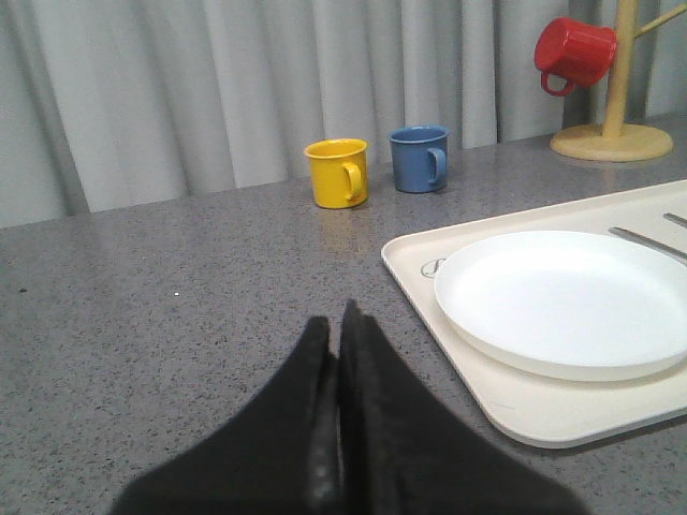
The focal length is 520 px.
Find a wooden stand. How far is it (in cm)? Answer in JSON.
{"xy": [618, 142], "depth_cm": 70.8}
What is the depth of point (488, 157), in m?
0.754
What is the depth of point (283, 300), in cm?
45.0
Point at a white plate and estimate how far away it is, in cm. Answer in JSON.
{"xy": [564, 305], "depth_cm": 39.2}
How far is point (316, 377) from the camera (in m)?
0.090
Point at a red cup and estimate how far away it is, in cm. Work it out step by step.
Position in the image: (575, 50)
Edge pixels: (536, 50), (609, 68)
Size in the image = √((609 - 536)² + (68 - 50)²) = 75 px
Physical size ≈ 9.1 cm
Depth = focal length · physical size / size in the image = 520 · 9.1 / 75 = 63.1 cm
